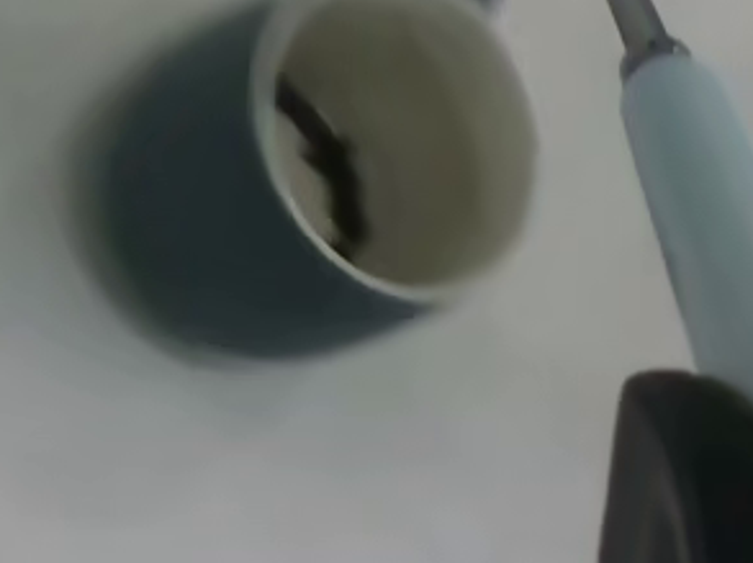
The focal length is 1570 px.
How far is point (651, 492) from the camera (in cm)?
11.4
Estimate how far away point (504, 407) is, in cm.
48.3
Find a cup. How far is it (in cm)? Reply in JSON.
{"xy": [312, 176], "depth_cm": 44.0}
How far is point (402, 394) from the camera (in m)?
0.47
